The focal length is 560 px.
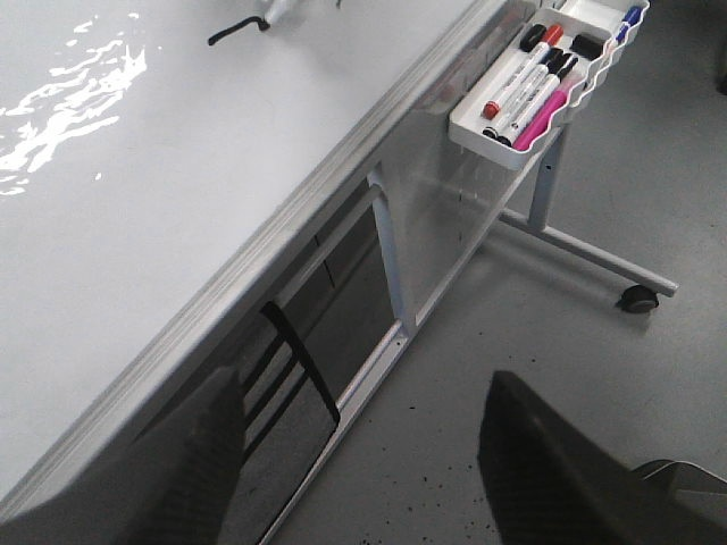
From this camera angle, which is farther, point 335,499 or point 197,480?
point 335,499

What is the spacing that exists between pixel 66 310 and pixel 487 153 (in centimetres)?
38.6

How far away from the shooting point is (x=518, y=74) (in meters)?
0.56

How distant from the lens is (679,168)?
4.245ft

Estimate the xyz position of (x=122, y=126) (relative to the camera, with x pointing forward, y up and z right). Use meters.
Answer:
(0.267, 0.058, -0.115)

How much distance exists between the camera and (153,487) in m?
0.07

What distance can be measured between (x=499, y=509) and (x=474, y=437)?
988 millimetres

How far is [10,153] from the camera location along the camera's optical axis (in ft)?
0.79

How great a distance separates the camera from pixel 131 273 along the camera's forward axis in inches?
10.72

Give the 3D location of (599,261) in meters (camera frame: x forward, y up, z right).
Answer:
(1.128, -0.024, 0.470)

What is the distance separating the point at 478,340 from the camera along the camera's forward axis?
3.709ft

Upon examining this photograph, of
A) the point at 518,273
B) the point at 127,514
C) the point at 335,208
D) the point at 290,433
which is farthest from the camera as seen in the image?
the point at 518,273

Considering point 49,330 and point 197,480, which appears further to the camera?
point 49,330

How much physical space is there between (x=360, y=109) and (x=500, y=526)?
0.927 ft

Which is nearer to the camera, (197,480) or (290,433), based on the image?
(197,480)

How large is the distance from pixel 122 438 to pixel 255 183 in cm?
14.5

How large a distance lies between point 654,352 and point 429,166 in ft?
2.53

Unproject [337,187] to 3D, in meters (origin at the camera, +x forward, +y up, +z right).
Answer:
(0.337, 0.037, -0.016)

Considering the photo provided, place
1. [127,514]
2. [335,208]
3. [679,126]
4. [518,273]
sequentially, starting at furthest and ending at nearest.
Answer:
[679,126] > [518,273] > [335,208] > [127,514]

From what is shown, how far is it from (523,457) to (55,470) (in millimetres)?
244

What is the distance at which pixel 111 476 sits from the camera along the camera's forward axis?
0.07m

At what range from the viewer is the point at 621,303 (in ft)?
3.72

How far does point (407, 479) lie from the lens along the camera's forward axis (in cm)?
100.1
